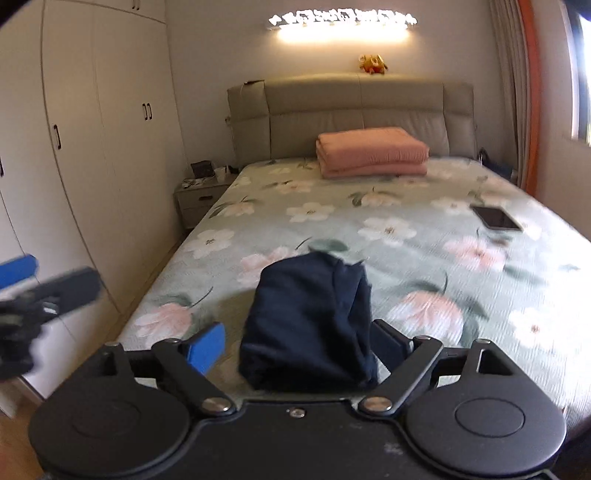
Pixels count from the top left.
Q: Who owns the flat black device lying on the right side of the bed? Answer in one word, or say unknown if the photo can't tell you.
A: Unknown
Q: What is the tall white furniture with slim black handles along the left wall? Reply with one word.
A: Wardrobe
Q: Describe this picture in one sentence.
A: A black gripper reaches toward a folded dark blue cloth on a bed with a floral cover, in a bedroom with white wardrobes and a lit lamp on the wall.
Q: Which lies at the greater depth: the spot at pixel (329, 90) or the dark navy garment at (310, 321)?
A: The spot at pixel (329, 90), by depth.
Q: which one closer to camera, the spot at pixel (269, 311) or the floral bed at (406, 236)?
A: The spot at pixel (269, 311).
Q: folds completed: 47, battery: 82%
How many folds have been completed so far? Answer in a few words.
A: 47 folds
